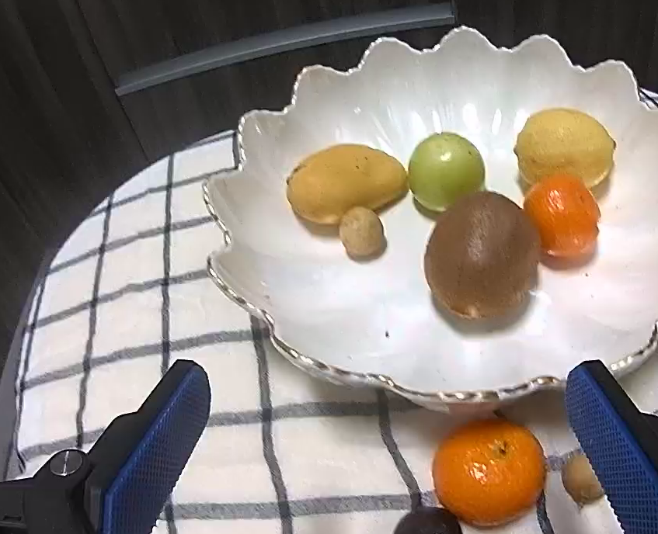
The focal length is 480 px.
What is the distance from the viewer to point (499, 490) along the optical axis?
0.527ft

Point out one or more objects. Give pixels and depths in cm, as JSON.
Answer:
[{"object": "lemon", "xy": [565, 157], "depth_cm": 24.5}, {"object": "checked cloth", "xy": [254, 491], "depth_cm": 21.5}, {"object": "mango", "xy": [345, 195], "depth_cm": 28.2}, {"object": "small tan fruit", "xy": [363, 231], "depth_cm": 27.0}, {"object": "kiwi", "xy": [481, 254], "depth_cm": 21.4}, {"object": "green fruit", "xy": [446, 171], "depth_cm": 26.8}]

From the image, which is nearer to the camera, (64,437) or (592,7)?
(64,437)

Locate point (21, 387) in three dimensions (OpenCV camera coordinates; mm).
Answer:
(-221, 88, 282)

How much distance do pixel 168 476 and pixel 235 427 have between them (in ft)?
0.520

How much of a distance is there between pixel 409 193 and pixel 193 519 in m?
0.237

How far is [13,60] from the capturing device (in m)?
0.671

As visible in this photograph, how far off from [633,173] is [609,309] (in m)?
0.102

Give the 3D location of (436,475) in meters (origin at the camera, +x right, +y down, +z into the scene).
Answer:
(0.041, 0.086, 0.178)

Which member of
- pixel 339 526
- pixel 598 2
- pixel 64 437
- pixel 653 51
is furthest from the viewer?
pixel 653 51

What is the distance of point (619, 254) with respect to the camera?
240 millimetres

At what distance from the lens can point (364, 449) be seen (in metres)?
0.220

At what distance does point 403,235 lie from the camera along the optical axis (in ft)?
0.954

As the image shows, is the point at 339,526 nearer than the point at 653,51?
Yes

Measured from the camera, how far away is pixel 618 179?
0.265 meters

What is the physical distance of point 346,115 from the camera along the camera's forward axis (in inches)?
13.13

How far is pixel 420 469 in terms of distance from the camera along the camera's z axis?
207mm

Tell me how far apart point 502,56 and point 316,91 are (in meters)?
0.143
